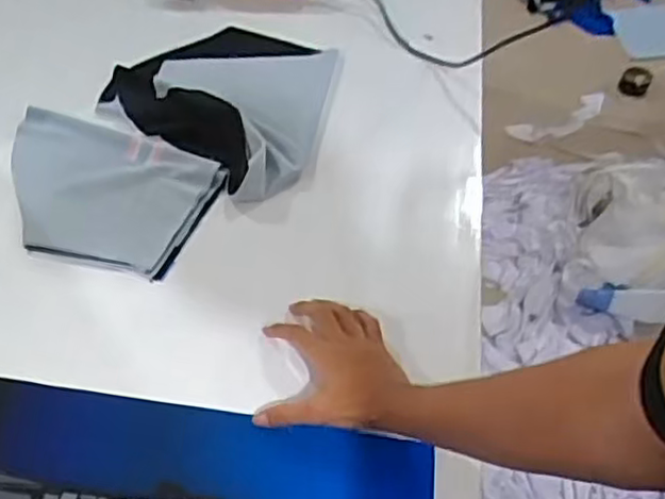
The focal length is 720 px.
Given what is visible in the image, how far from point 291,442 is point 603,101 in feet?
5.740

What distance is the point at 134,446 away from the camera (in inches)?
25.21

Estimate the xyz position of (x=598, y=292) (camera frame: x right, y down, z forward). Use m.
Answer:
(0.566, 0.106, 1.721)

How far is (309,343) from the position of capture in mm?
714

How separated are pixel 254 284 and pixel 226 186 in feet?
0.483

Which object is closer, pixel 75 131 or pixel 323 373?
pixel 323 373

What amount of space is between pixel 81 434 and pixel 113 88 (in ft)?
1.796

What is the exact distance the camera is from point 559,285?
5.756 ft

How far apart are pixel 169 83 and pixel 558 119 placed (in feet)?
4.526

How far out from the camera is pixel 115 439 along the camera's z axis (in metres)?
0.643

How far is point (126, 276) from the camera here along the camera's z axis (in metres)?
0.776

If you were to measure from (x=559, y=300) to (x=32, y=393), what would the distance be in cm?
134.1

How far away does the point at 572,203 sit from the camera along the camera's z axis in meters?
1.894

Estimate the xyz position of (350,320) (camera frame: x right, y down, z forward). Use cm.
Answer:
(1.4, 7.4, 73.9)

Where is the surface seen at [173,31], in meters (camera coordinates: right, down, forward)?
(-0.269, -0.356, 1.210)

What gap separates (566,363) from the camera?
0.496 m

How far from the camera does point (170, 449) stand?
2.098 feet

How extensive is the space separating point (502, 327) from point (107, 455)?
121.7 cm

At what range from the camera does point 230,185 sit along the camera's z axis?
0.886m
